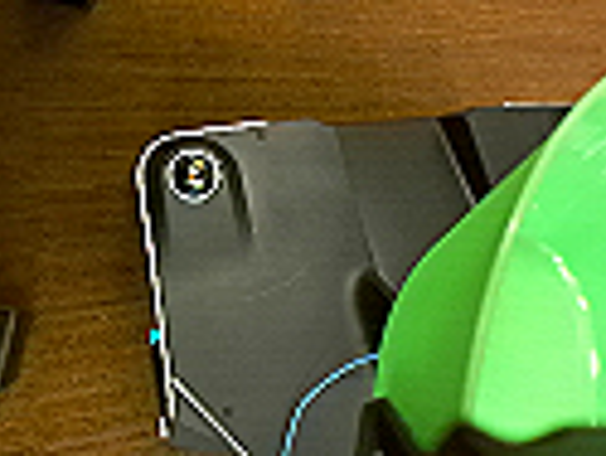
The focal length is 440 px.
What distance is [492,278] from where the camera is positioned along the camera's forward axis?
0.11 meters

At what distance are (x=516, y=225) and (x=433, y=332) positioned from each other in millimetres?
38

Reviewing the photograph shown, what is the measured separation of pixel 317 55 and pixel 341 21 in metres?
0.09

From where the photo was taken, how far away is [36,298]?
26.68 inches

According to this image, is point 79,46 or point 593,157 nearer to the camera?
point 593,157

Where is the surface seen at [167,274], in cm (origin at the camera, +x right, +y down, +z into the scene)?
(-13.4, 4.6, 44.1)

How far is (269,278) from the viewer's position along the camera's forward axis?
457 millimetres

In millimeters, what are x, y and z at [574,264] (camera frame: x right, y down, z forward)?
(111, 15, 175)

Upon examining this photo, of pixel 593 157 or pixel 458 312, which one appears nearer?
pixel 458 312

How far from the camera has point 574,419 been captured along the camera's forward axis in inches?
6.42

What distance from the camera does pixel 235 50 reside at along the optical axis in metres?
0.77

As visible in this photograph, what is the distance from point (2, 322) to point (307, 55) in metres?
0.62

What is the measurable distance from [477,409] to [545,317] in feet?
0.16

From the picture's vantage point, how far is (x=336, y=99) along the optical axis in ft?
2.30

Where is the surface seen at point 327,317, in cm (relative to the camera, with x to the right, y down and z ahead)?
(2.6, 9.3, 45.5)

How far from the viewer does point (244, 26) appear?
2.615 feet

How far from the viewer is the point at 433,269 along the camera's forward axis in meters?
0.14

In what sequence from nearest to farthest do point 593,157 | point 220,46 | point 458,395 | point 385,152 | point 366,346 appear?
point 458,395
point 593,157
point 366,346
point 385,152
point 220,46

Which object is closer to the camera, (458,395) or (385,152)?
(458,395)

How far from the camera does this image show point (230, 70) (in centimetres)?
73.5

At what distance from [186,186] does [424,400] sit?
1.267ft

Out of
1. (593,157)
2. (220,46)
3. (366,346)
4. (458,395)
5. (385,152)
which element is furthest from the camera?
(220,46)

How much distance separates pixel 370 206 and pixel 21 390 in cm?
56.1
